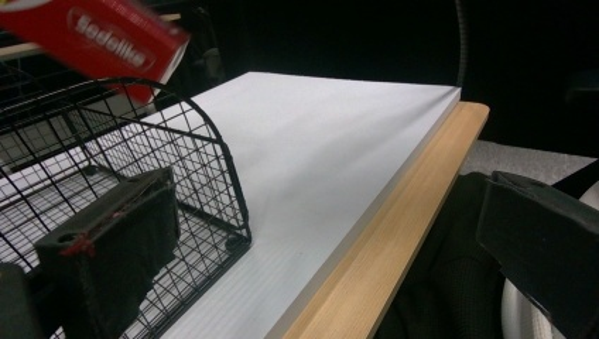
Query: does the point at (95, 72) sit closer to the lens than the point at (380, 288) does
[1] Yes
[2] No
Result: 1
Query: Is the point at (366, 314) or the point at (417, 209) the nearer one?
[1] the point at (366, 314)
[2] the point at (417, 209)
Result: 1
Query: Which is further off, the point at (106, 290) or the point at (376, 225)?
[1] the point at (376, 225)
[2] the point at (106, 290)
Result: 1
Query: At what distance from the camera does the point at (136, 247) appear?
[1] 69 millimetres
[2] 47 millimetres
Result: 1
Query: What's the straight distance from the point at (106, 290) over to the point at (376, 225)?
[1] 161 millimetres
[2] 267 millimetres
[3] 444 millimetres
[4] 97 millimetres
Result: 2
